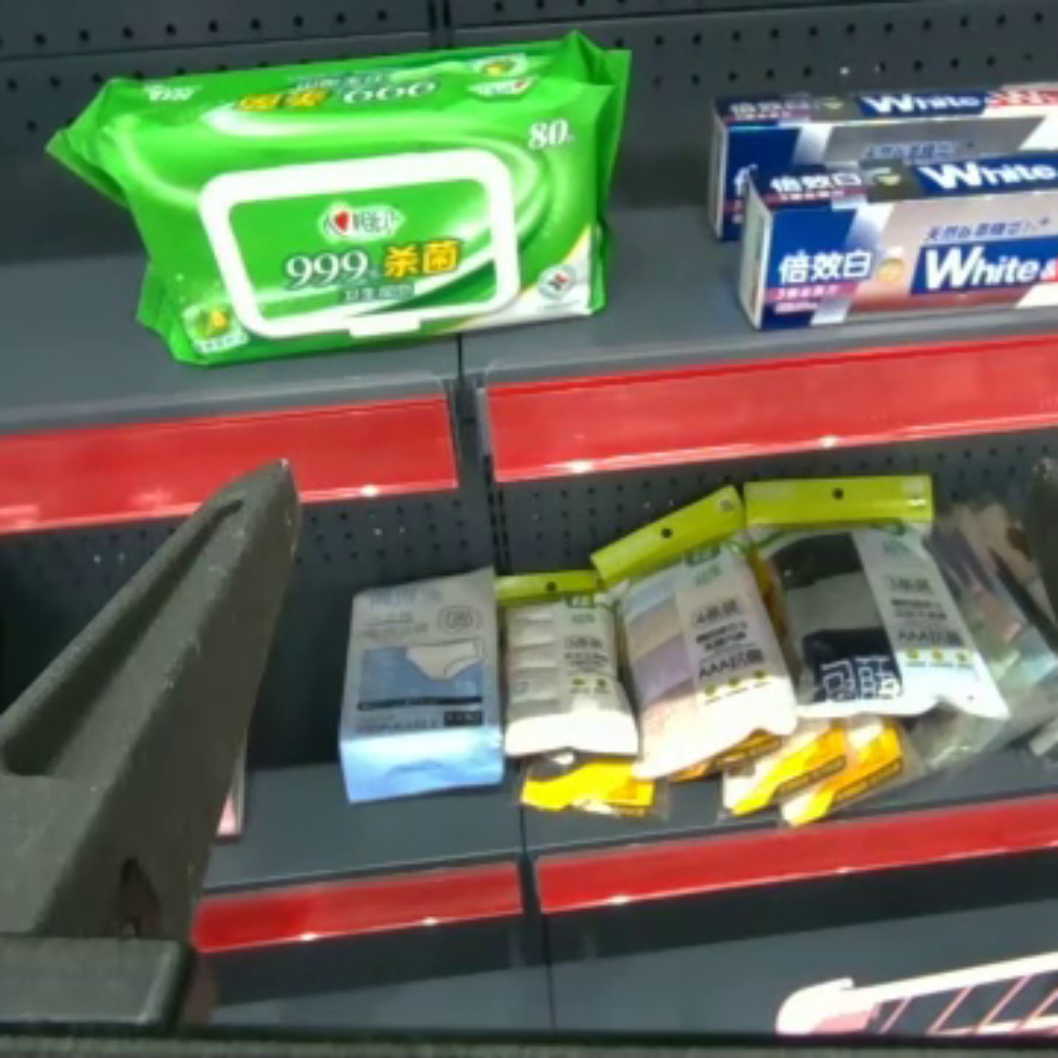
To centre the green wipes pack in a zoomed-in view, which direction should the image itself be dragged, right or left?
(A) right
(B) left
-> (A)
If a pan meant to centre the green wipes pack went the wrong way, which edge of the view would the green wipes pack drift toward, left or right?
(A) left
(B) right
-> (A)
